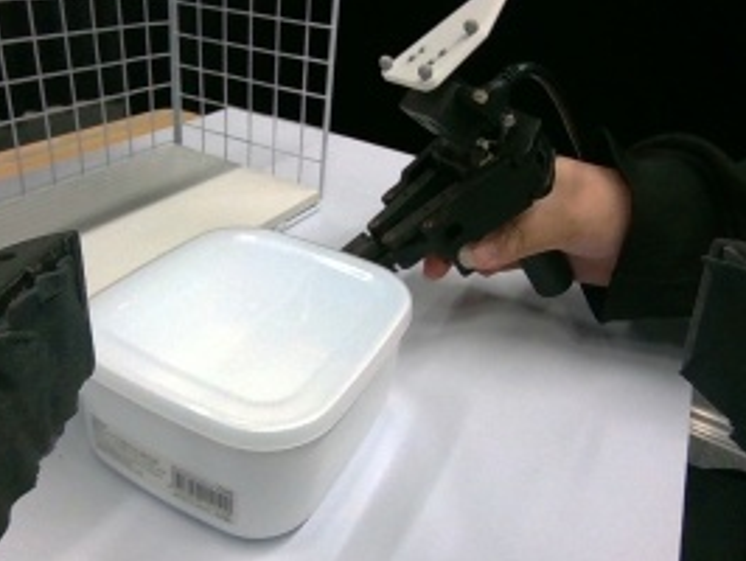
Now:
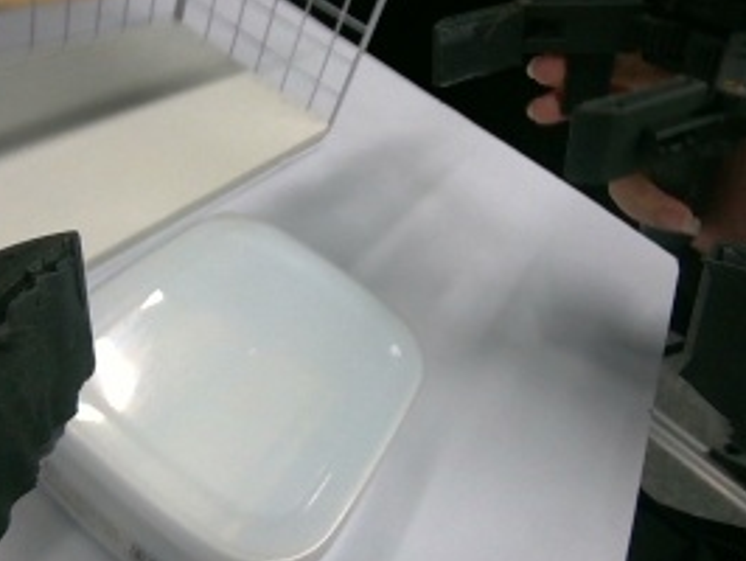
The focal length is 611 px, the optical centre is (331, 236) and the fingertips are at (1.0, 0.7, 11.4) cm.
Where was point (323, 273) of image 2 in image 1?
[311, 251]
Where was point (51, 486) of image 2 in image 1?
[97, 446]
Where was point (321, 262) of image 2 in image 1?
[307, 244]
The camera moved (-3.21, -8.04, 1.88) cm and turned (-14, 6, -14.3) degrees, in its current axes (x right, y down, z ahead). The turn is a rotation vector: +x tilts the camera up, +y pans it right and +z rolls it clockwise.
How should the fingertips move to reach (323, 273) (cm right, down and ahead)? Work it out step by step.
Match in image 1: (311, 251)
Lens distortion: small
With the camera's turn undone = (311, 251) rotated by (14, -6, 14.3) degrees = (261, 87)
Disparity in y = 87 - 273 = -186 px
Pixels from centre = 87 - 236 = -149 px
Depth = (focal length × move down - pixels from centre × move ahead) / disparity = (611 × (-8.04) - (-149) × 1.88) / (-186) = (-4912.44 - (-280.12)) / (-186) = -4632.32 / (-186) = 24.9 cm
Right of the camera = (x - centre x) × depth / focal length = (323 - 331) × 24.9 / 611 = -0.3 cm
Down from the camera = (y - centre y) × depth / focal length = (273 - 236) × 24.9 / 611 = 1.5 cm
From the fingertips = (right, down, depth) - fingertips = (-0.3, 1.5, 24.9) - (1.0, 0.7, 11.4) = (-1.3, 0.8, 13.5) cm
Between the fingers? no
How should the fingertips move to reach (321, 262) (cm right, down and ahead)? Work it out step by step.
Match in image 1: (307, 244)
Lens distortion: small
With the camera's turn undone = (307, 244) rotated by (14, -6, 14.3) degrees = (259, 78)
Disparity in y = 78 - 262 = -184 px
Pixels from centre = 78 - 236 = -158 px
Depth = (focal length × move down - pixels from centre × move ahead) / disparity = (611 × (-8.04) - (-158) × 1.88) / (-184) = (-4912.44 - (-297.04)) / (-184) = -4615.4 / (-184) = 25.1 cm
Right of the camera = (x - centre x) × depth / focal length = (321 - 331) × 25.1 / 611 = -0.4 cm
Down from the camera = (y - centre y) × depth / focal length = (262 - 236) × 25.1 / 611 = 1.1 cm
From the fingertips = (right, down, depth) - fingertips = (-0.4, 1.1, 25.1) - (1.0, 0.7, 11.4) = (-1.4, 0.4, 13.7) cm
Between the fingers? no
